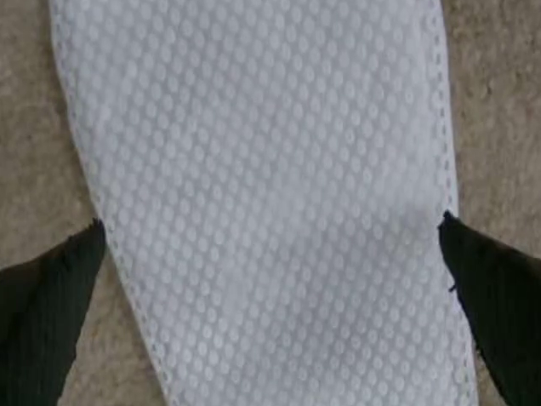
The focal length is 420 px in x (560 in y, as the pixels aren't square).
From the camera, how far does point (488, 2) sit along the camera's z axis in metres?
0.146

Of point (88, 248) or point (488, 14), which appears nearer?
point (88, 248)

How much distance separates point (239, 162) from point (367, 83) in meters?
0.044

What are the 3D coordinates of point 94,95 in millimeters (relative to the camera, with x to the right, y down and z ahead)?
(-53, -24, 123)

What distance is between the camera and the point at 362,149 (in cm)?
13.4

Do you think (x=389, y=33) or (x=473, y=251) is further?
(x=389, y=33)

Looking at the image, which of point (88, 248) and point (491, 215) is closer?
point (88, 248)

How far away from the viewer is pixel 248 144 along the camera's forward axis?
0.130m

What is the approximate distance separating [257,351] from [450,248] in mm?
62

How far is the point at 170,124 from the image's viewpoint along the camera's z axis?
126mm

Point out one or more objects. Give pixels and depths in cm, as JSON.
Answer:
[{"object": "dotted sole", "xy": [266, 211], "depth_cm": 13.1}]

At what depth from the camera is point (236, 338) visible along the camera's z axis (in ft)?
0.433

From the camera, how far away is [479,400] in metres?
0.151

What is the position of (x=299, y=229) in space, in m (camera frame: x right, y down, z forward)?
(0.009, 0.006, 0.133)

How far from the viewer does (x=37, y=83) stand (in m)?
0.125

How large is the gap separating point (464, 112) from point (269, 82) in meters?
0.068

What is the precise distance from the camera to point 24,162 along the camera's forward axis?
0.126 meters

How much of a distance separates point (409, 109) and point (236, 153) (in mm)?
55
